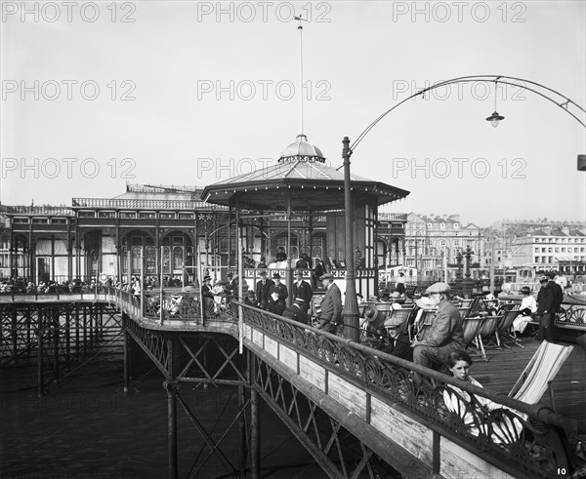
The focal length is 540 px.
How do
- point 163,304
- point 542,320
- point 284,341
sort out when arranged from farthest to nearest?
1. point 163,304
2. point 542,320
3. point 284,341

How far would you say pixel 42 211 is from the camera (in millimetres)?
47469

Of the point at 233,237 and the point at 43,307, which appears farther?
the point at 233,237

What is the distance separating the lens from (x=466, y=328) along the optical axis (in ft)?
36.8

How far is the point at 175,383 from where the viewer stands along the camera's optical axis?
1611 cm

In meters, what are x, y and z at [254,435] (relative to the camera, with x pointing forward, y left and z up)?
(13.91, 1.00, -5.09)

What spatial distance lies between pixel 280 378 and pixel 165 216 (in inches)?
1395

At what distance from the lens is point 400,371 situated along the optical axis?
5992 mm

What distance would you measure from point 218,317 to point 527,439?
1091cm

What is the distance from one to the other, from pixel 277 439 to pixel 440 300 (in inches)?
639

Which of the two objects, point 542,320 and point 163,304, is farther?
point 163,304

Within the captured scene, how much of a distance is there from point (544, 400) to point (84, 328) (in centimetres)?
3038

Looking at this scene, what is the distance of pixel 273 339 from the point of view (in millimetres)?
11359

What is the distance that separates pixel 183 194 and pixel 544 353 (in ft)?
186

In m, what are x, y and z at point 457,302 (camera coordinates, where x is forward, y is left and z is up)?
(15.93, -4.88, -1.88)

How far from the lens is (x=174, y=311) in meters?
16.6

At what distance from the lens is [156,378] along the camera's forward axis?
3081 cm

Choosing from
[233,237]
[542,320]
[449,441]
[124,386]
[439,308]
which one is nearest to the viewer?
[449,441]

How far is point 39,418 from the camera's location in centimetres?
2445

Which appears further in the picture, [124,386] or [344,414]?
[124,386]

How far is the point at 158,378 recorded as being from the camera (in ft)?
101

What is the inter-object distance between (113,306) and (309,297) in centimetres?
2451

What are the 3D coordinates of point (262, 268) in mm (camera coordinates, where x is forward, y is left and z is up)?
(18297, 1048, -998)
